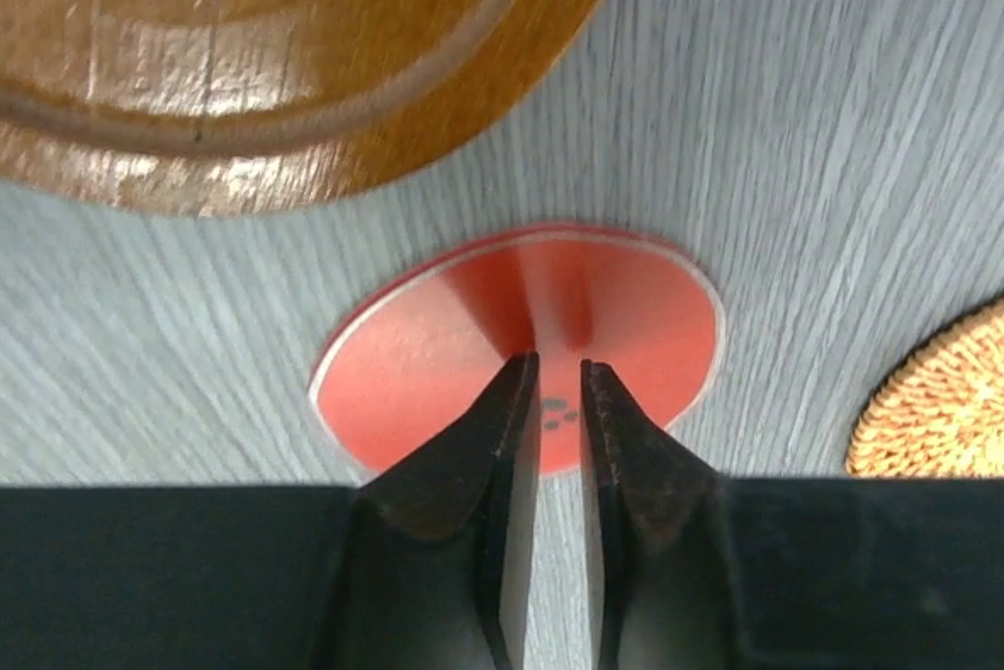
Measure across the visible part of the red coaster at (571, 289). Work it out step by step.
Real size ≈ 8.2 cm
Edge pixels: (329, 346), (718, 350)
Size in pixels = √((718 - 329)² + (350 - 346)²) = 389 px
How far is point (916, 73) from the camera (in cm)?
12.4
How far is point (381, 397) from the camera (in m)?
0.15
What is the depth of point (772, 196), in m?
0.14
